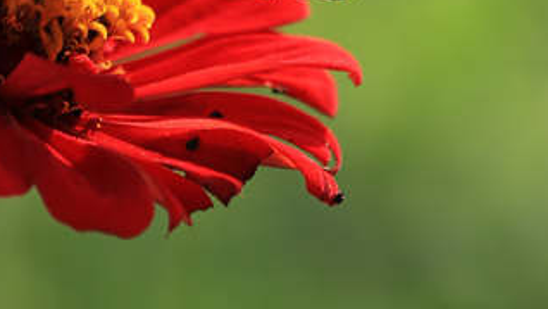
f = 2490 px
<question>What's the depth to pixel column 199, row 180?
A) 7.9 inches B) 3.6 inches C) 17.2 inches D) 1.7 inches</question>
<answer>A</answer>
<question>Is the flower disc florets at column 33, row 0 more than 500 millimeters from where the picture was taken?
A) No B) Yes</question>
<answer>A</answer>
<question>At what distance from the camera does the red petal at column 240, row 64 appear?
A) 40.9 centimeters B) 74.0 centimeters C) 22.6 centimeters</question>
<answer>C</answer>
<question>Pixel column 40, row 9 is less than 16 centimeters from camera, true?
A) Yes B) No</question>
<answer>B</answer>
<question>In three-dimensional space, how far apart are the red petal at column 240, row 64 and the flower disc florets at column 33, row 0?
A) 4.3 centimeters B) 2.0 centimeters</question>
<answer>B</answer>
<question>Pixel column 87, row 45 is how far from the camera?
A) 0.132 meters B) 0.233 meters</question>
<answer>B</answer>
